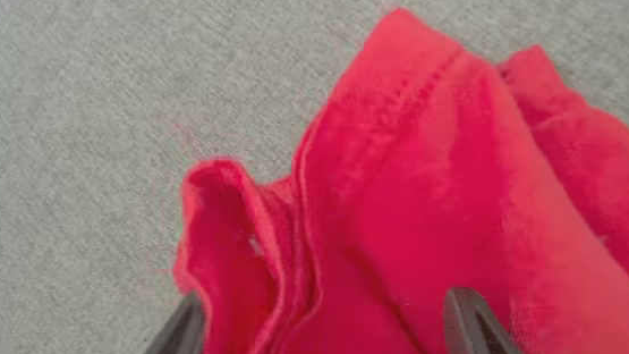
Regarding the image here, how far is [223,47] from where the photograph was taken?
18.6cm

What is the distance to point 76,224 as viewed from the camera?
7.53 inches

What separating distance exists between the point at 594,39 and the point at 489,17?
2.9 cm

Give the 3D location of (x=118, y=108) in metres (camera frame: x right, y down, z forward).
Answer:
(-0.067, -0.023, 0.195)

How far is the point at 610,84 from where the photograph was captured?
14.5 cm

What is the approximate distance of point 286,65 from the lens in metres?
0.177

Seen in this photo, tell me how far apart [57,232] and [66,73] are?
0.192ft

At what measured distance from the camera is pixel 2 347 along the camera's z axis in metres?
0.195

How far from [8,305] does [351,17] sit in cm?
15.5

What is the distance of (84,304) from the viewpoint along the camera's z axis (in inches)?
7.25

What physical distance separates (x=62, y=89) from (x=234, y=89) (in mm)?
70

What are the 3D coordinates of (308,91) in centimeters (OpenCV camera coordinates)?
(-0.2, -2.6, 17.2)

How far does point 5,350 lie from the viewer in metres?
0.195

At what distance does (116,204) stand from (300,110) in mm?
70

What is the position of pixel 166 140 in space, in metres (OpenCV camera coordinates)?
(-0.049, -0.012, 0.185)

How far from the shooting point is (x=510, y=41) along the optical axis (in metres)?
0.156

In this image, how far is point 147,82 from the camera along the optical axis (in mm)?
193
